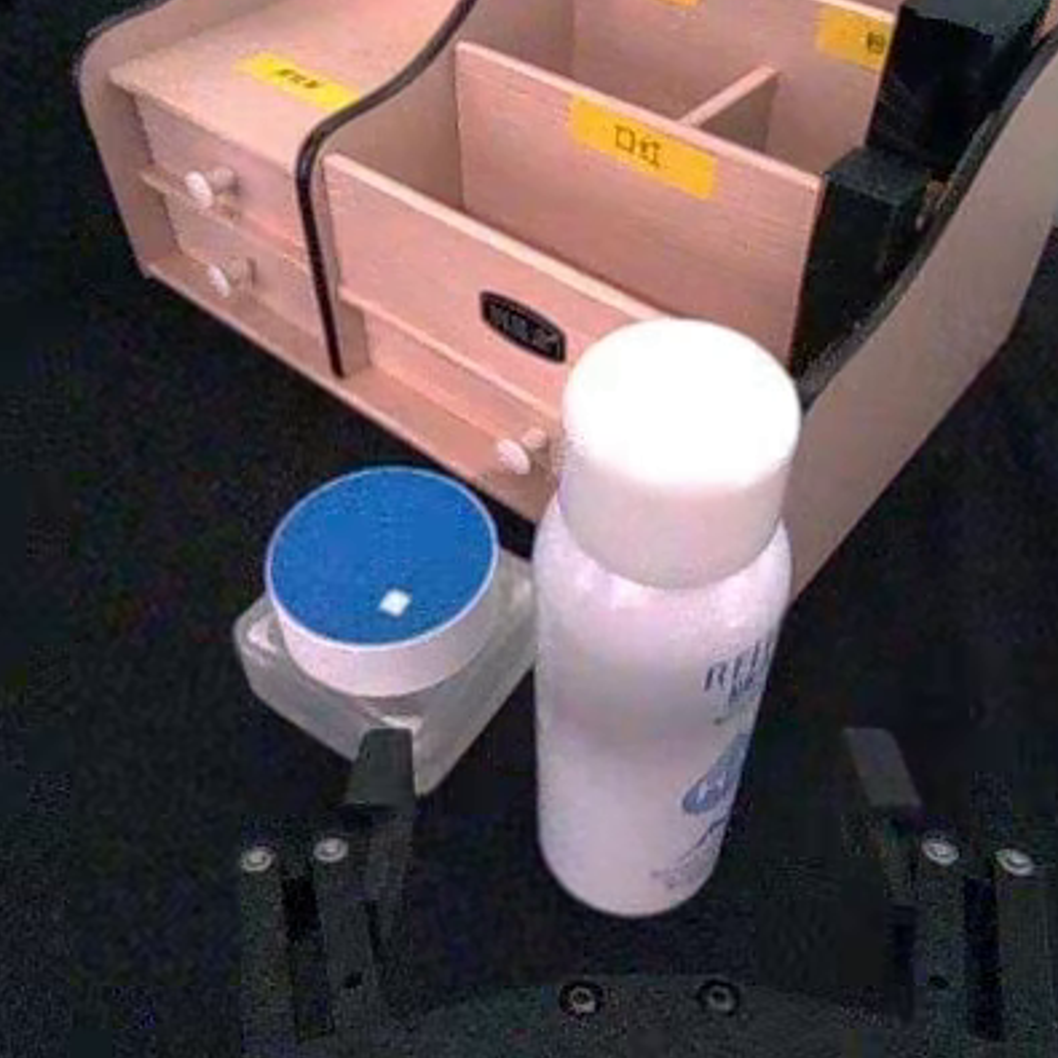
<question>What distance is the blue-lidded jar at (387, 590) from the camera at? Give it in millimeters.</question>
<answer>About 237 millimeters</answer>
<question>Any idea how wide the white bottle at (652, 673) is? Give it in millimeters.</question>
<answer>About 40 millimeters</answer>
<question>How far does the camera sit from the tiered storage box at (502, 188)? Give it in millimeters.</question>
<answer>About 347 millimeters</answer>
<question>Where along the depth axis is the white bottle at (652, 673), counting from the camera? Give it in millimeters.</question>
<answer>About 167 millimeters</answer>
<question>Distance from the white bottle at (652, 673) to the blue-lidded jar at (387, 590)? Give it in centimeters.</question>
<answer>About 8.9 centimeters</answer>
